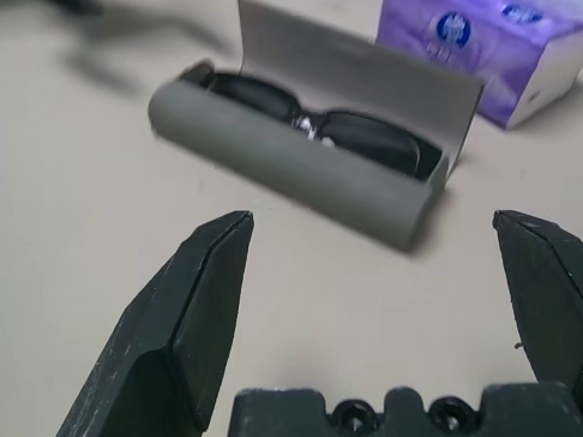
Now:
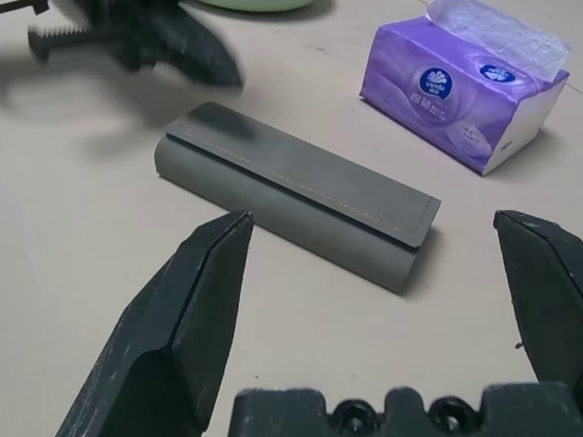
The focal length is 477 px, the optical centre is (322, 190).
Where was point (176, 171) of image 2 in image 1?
[173, 128]
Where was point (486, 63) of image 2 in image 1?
[509, 3]
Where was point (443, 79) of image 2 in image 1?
[461, 24]
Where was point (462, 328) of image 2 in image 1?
[474, 288]
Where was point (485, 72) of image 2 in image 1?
[507, 13]
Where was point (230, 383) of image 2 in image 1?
hidden
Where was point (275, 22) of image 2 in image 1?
out of view
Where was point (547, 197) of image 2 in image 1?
[580, 151]
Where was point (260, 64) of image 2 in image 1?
hidden
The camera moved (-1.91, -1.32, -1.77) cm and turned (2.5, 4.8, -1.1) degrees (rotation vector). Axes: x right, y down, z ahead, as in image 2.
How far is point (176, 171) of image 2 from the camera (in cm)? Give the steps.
Same point in image 1: (173, 128)
Lens distortion: small
With the camera's turn undone = (173, 128) rotated by (-2.5, -4.8, 1.1) degrees = (130, 144)
Parallax in x = 130 − 176 = -46 px
Pixels from centre = 130 − 322 = -192 px
Depth = (focal length × move right − pixels from centre × move ahead) ÷ parallax = (477 × (-1.91) − (-192) × (-1.77)) ÷ (-46) = (-911.07 − 339.84) ÷ (-46) = -1250.91 ÷ (-46) = 27.2 cm
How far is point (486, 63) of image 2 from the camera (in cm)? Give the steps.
Same point in image 1: (509, 3)
Lens distortion: small
With the camera's turn undone = (509, 3) rotated by (-2.5, -4.8, 1.1) degrees = (465, 35)
Parallax in y = 35 − 63 = -28 px
Pixels from centre = 35 − 190 = -155 px
Depth = (focal length × move down − pixels from centre × move ahead) ÷ parallax = (477 × (-1.32) − (-155) × (-1.77)) ÷ (-28) = (-629.64 − 274.35) ÷ (-28) = -903.99 ÷ (-28) = 32.3 cm
